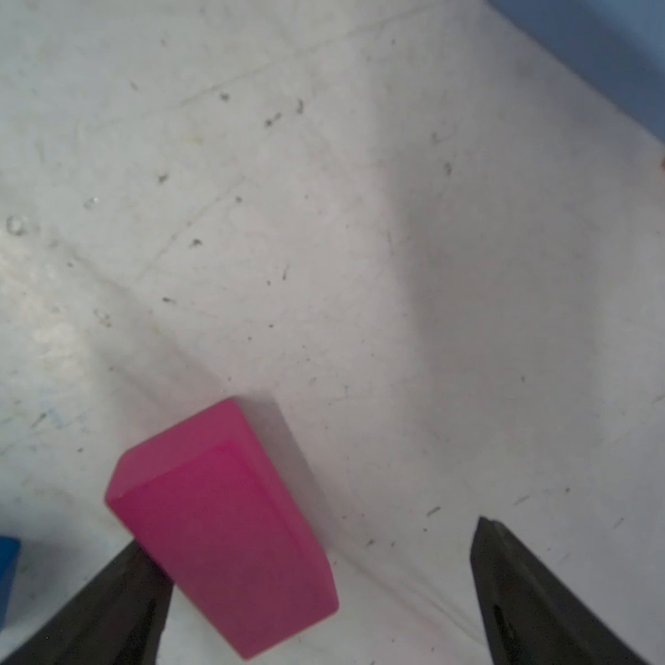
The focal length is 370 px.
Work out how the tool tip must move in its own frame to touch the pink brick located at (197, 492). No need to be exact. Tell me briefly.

The pink brick located at (197, 492) is 3 cm left, 2 cm up and 0 cm back.

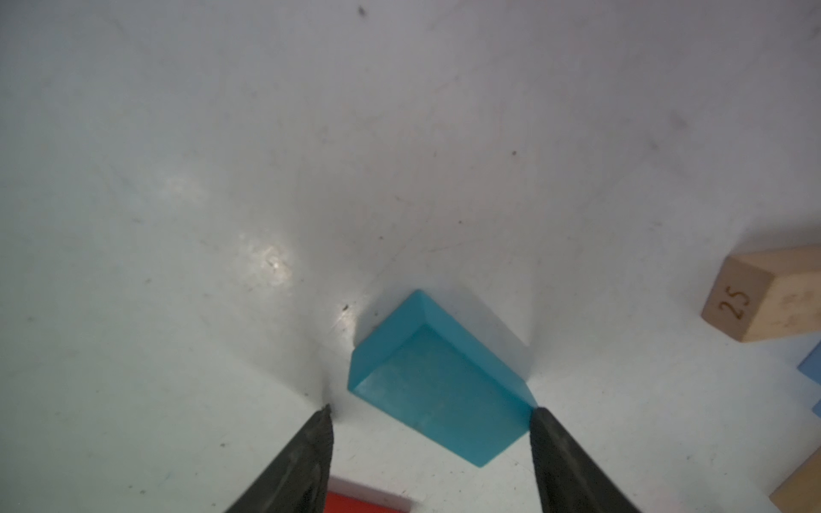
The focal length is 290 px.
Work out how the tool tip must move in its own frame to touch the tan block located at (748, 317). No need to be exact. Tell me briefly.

The tan block located at (748, 317) is 11 cm right, 3 cm up and 1 cm forward.

